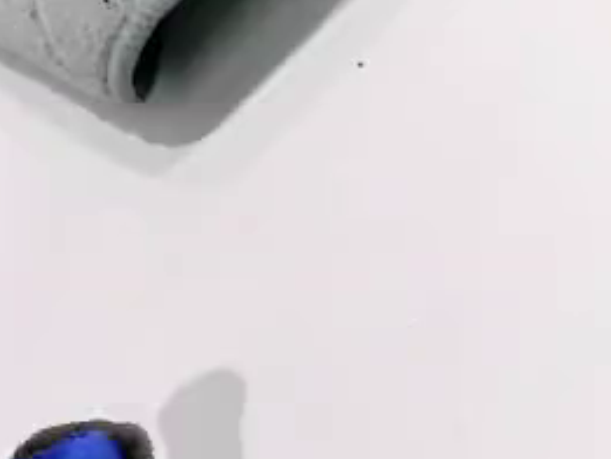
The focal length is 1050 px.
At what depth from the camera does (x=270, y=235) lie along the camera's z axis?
0.520 ft

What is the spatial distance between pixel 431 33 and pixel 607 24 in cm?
2.6

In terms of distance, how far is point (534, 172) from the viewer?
0.13 metres

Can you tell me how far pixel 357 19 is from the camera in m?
0.16

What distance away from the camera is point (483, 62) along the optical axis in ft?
0.46

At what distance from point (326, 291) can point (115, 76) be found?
5.5cm

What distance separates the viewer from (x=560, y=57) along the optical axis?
13.3 cm

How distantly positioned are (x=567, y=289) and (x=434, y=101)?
0.113 ft

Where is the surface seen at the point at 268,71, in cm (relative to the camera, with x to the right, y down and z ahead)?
(-0.6, -2.5, 17.0)

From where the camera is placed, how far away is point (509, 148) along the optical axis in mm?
134

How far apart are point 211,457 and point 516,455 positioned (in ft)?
0.17

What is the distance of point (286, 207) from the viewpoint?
0.16 m

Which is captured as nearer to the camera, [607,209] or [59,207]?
[607,209]

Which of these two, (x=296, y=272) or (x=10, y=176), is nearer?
(x=296, y=272)

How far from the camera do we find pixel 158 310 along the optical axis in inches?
6.78

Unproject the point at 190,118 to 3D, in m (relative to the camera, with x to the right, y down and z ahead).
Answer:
(-0.020, -0.019, 0.181)

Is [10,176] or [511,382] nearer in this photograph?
[511,382]

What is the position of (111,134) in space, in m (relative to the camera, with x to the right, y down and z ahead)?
(-0.036, -0.018, 0.197)

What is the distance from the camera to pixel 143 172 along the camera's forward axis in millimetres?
186

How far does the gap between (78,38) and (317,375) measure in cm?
7.5

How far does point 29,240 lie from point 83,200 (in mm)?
19
